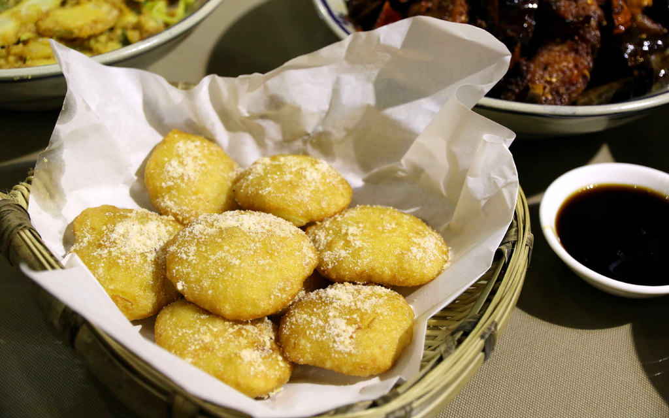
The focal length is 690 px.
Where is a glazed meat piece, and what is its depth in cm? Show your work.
Location: (553, 72)
Edges: (502, 98), (597, 44)
Size in the image = sqrt((597 - 502)**2 + (98 - 44)**2) = 109 px
Real size ~ 5.5 cm
Depth = focal length * real size / size in the image = 690 * 5.5 / 109 = 34.8 cm
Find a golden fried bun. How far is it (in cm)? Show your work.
Location: (240, 262)
Edges: (166, 262), (316, 262)
Size in the image = 316 - 166 = 150 px
Real size ~ 5.6 cm
Depth = focal length * real size / size in the image = 690 * 5.6 / 150 = 25.8 cm
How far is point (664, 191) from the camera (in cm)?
32.5
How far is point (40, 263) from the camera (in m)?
0.239
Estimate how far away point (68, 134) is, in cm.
29.3
